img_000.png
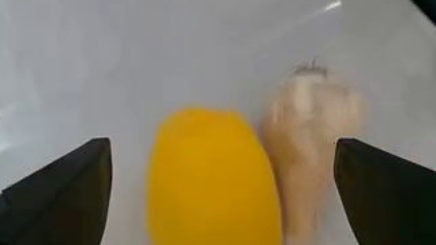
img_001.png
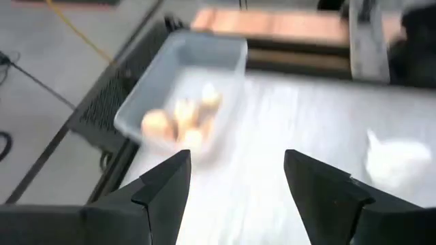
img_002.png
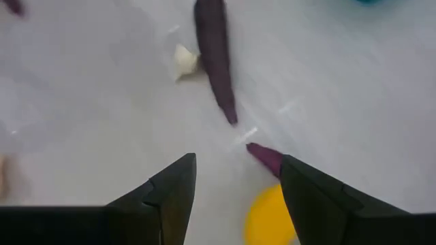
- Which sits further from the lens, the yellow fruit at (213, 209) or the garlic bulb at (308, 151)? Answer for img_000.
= garlic bulb
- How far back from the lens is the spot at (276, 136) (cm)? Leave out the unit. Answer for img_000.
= 15.9
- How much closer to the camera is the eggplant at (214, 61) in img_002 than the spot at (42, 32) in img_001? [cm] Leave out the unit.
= 186.5
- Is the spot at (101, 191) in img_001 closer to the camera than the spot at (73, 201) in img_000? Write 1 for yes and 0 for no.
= 0
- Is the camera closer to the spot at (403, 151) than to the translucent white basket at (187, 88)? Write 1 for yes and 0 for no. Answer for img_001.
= 1
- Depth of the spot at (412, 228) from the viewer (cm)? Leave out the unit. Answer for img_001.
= 4.5
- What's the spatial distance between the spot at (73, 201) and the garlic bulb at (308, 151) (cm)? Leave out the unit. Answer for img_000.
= 9.4
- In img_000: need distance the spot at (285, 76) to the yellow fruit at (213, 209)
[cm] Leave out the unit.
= 9.4
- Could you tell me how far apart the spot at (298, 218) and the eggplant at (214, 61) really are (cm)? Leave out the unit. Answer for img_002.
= 19.5
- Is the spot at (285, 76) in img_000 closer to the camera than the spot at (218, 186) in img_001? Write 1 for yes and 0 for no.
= 1
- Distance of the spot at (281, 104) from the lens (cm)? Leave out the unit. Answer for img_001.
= 32.5
